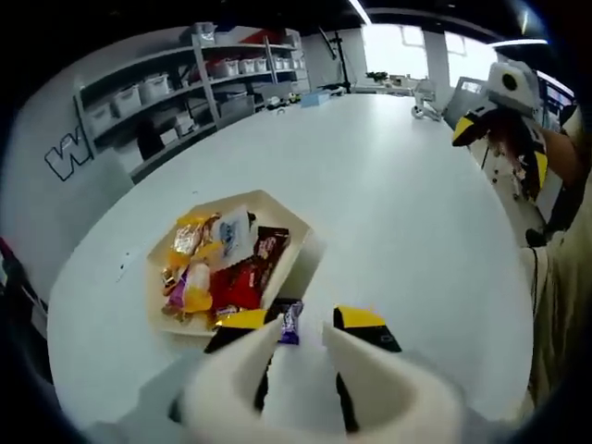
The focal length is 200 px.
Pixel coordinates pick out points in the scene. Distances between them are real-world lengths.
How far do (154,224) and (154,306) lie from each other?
0.25m

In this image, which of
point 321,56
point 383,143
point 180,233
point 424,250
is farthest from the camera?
point 321,56

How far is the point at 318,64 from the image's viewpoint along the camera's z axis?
358.6 cm

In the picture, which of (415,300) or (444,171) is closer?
(415,300)

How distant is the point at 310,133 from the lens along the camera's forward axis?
544mm

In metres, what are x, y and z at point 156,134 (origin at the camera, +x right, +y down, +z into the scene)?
(-1.671, -1.031, 1.646)

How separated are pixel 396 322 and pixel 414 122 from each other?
0.69 m

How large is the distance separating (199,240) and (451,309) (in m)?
0.28

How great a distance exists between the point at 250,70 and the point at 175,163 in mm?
2534

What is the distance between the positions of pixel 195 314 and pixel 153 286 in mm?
77

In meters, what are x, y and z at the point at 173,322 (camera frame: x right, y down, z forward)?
(-0.125, 0.098, 0.145)

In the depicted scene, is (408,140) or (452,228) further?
(408,140)

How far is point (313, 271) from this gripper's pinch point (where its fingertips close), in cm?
6.8

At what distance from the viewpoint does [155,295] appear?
16.7 centimetres

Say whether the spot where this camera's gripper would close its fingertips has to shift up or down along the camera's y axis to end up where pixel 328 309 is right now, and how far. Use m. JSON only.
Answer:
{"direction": "down", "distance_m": 0.024}

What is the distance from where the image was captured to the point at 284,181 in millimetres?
339

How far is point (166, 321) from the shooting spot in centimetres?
14.3

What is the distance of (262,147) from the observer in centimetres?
52.7

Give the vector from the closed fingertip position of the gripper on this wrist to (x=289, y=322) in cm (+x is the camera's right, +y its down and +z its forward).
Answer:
(-0.6, 3.0, 2.0)

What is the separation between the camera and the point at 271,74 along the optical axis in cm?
263.2

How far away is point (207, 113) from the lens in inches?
86.26

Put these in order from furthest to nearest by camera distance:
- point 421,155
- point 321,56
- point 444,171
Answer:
point 321,56
point 421,155
point 444,171

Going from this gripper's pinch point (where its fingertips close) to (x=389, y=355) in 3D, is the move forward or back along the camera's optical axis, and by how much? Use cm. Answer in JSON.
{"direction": "back", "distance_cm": 7.2}

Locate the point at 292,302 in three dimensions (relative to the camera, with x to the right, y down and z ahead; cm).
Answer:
(-0.6, 7.1, 16.3)

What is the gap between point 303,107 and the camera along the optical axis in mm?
1040

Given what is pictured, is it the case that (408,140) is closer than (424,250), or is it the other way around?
(424,250)

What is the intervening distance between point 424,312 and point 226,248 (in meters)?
0.20
